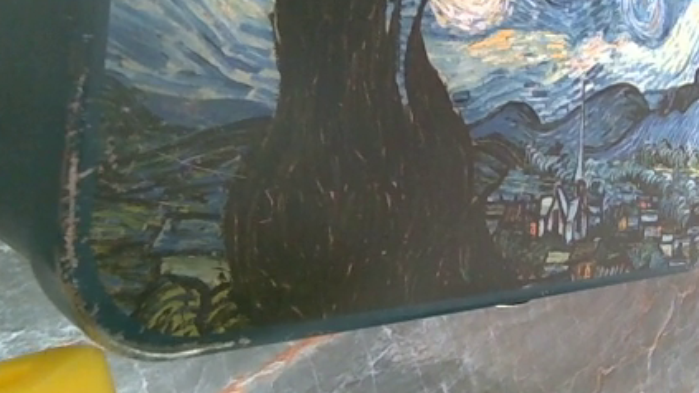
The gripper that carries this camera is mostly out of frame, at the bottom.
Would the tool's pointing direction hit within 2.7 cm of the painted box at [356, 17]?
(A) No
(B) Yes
A
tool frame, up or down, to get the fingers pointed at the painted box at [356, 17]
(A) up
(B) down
A
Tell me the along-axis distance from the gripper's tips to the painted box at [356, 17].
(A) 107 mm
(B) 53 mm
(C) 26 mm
C
